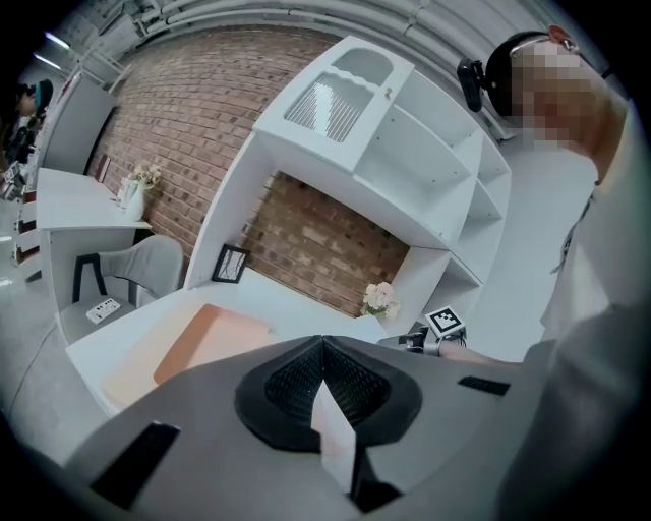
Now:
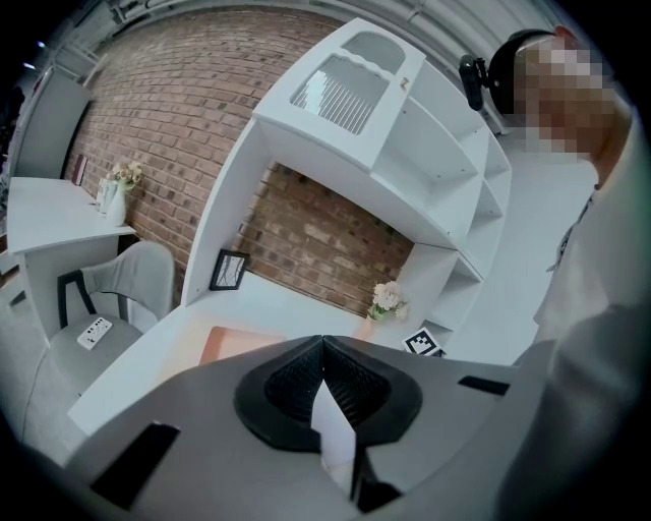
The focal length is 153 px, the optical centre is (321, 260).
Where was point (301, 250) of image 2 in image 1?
[299, 251]
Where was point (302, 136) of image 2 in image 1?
[293, 146]
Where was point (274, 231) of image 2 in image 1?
[274, 232]
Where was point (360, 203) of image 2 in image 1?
[353, 206]
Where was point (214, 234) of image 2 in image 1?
[217, 231]
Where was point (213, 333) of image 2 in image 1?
[204, 309]
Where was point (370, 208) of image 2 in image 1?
[363, 211]
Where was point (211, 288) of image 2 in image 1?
[212, 279]
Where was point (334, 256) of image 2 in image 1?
[330, 258]
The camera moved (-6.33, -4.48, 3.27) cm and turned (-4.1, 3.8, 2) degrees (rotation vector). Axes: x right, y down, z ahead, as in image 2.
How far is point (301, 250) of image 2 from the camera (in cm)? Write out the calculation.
In image 1: (299, 251)
Lens distortion: small
Corrected for the turn = (299, 251) rotated by (4.1, -3.8, -2) degrees = (288, 241)
Disparity in x = 288 - 301 = -13 px
Pixels from centre = 288 - 321 = -33 px
Depth = (focal length × move right - pixels from centre × move ahead) / disparity = (153 × (-6.33) - (-33) × 3.27) / (-13) = (-968.49 - (-107.91)) / (-13) = -860.58 / (-13) = 66.2 cm
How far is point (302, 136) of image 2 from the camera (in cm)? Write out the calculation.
In image 1: (293, 146)
Lens distortion: too large to triangulate
Estimated depth ≈ 28.3 cm
